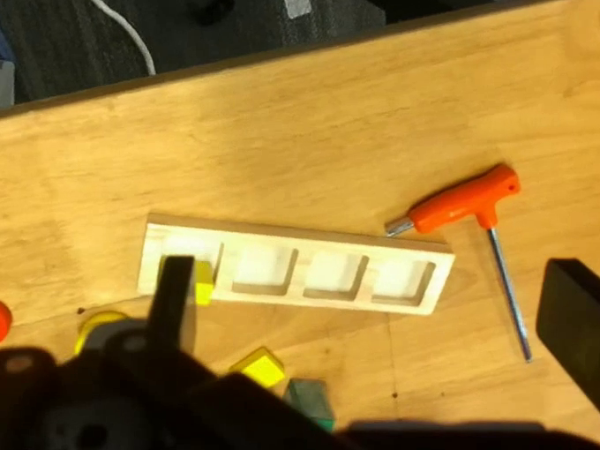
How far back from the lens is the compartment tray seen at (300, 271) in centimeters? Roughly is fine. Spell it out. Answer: Forty-four centimetres.
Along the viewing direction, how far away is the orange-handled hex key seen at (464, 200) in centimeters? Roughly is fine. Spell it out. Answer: Forty-four centimetres.
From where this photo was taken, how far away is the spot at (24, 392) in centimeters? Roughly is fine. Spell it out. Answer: Ten centimetres.
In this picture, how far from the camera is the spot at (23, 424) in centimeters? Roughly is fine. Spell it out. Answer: Nine centimetres.
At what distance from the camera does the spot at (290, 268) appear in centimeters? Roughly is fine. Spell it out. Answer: Forty-five centimetres.
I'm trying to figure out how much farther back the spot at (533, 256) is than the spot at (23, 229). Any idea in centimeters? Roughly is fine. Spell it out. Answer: Ten centimetres.
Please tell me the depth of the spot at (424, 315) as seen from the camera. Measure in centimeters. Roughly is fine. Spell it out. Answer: Fifty centimetres.
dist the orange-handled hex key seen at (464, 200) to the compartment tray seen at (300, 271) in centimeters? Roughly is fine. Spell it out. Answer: Twelve centimetres.
